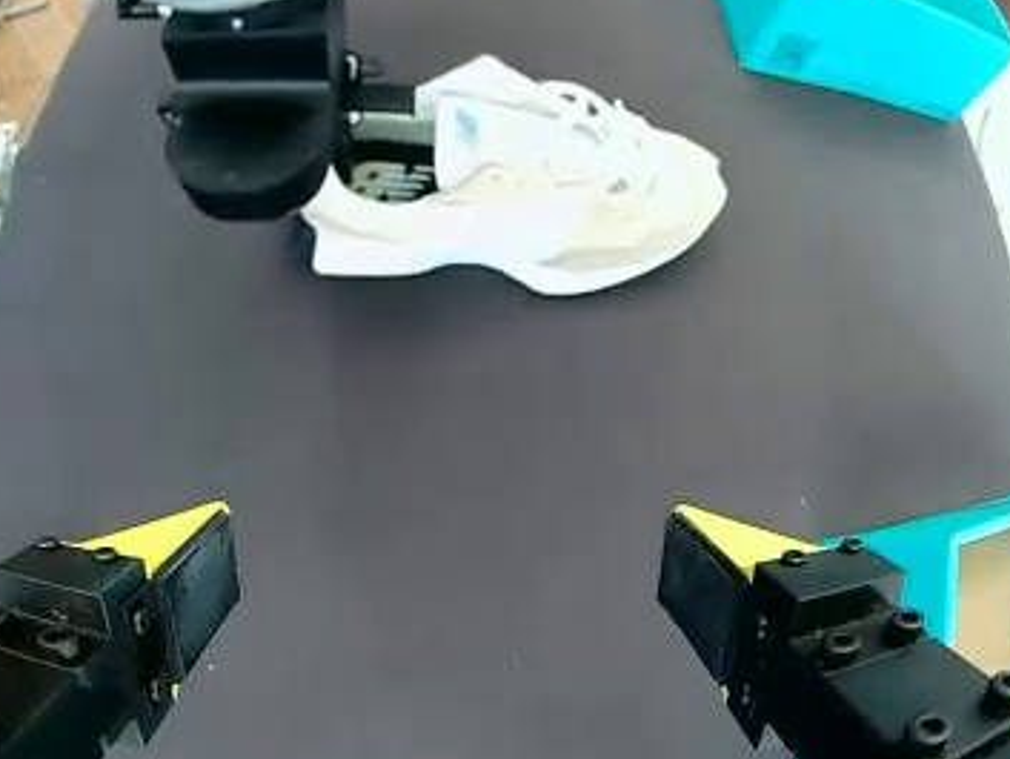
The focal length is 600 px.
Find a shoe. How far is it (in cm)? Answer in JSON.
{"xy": [527, 181], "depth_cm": 33.1}
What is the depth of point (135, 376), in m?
0.370
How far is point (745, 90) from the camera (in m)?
0.475
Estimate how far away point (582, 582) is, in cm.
33.8
